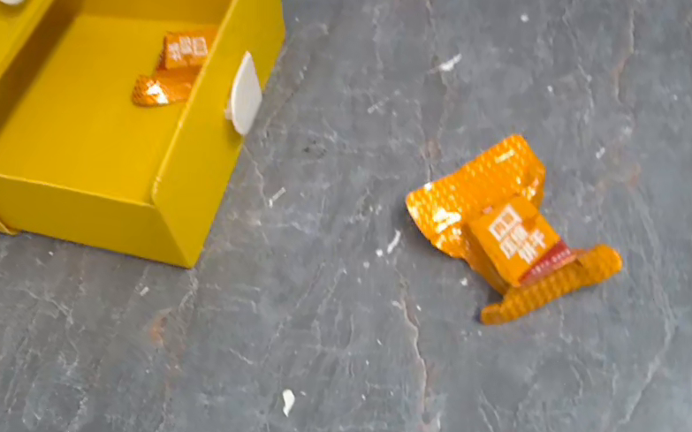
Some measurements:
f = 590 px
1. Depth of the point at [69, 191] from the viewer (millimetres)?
About 284 mm.
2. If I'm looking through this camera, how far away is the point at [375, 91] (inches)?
About 15 in.
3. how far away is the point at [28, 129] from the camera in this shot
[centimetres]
About 39 cm.
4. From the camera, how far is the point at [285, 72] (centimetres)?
About 40 cm.
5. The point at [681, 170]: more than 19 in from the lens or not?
No.
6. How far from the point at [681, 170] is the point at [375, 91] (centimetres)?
About 17 cm.
